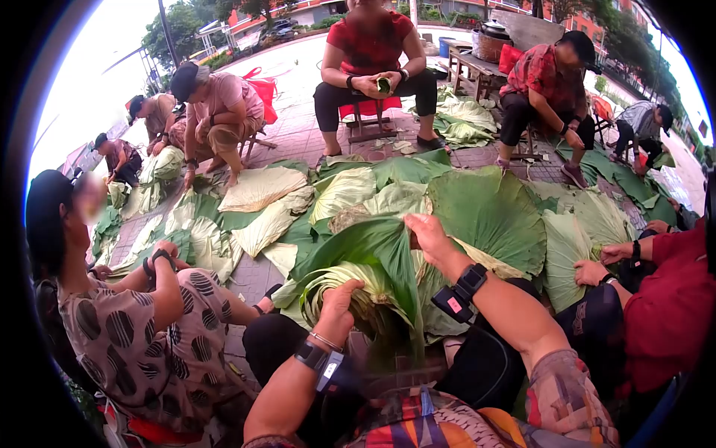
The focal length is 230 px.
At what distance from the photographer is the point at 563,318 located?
0.375 meters

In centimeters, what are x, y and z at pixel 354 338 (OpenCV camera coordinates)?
(-6.7, 39.6, 71.1)

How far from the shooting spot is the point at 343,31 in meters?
0.740

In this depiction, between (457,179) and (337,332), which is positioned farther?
(457,179)

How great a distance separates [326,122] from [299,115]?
2.951ft

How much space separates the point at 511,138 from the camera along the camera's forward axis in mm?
868

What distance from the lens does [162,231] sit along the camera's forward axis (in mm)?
1015

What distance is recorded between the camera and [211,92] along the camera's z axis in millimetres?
819

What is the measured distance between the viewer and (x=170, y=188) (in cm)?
129.8

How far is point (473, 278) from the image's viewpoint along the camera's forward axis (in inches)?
12.67

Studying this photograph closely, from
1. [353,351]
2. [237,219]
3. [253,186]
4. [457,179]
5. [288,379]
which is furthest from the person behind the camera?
[253,186]

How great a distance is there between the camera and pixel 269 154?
1414 mm

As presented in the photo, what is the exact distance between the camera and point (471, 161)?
1168 mm

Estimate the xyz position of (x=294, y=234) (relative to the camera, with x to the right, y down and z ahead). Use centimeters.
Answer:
(-34.7, 4.9, 95.8)

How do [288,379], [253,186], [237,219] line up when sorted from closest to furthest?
1. [288,379]
2. [237,219]
3. [253,186]

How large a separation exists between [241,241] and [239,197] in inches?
10.76

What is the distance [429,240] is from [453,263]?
5.5 cm

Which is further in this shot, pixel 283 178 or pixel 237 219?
pixel 283 178

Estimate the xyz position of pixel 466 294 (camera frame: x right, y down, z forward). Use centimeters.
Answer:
(14.4, 11.2, 32.7)

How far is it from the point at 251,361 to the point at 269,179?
106.0 cm

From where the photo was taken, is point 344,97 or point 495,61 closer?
point 344,97

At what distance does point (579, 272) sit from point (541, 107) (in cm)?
75.9

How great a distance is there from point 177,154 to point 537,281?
2246 mm
